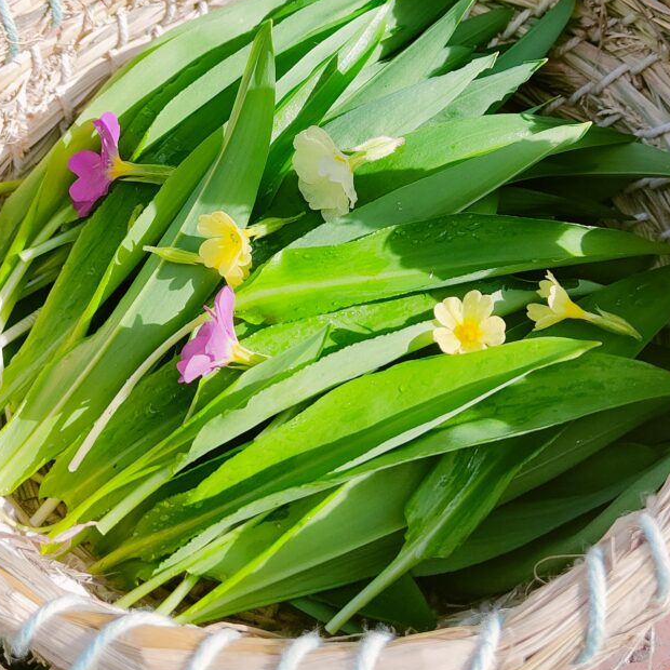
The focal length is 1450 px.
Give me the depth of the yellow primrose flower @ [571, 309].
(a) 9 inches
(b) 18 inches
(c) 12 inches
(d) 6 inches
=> b
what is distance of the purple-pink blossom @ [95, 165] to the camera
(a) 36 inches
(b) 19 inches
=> b
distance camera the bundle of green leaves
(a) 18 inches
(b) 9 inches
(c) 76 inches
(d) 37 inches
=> a
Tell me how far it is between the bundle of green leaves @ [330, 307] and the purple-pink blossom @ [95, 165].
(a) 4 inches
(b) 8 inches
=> a
